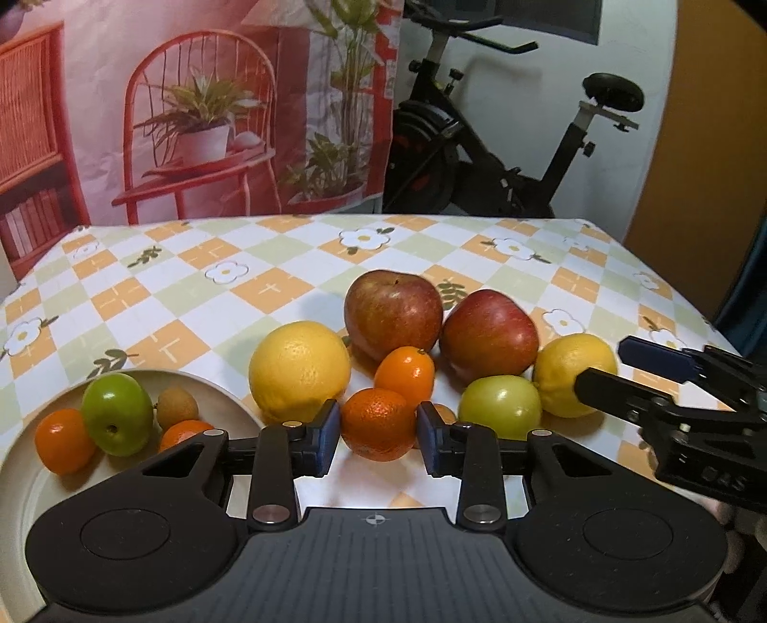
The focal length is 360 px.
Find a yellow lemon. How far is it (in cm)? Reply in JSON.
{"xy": [299, 366], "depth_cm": 17.8}
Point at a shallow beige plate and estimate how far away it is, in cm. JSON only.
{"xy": [216, 409], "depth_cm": 17.9}
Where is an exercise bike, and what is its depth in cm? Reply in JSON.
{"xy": [427, 176], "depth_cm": 127.9}
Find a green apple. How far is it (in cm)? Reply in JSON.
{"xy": [504, 403], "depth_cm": 17.6}
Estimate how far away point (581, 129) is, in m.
0.849
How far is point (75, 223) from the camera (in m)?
0.523
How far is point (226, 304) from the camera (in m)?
0.286
